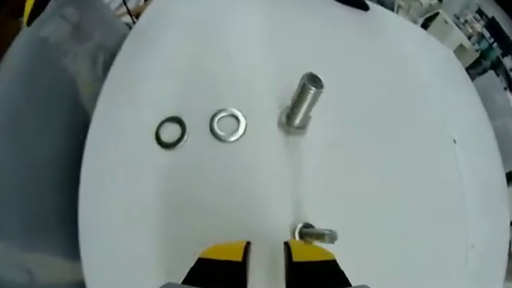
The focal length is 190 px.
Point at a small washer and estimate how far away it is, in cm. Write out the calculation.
Location: (222, 136)
Edge pixels: (210, 125), (245, 125)
Size in the image = 245 - 210 = 35 px
Real size ≈ 3.5 cm
Depth = focal length · real size / size in the image = 190 · 3.5 / 35 = 19.0 cm
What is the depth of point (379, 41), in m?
0.285
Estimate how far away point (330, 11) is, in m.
0.297
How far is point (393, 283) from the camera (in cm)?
14.6
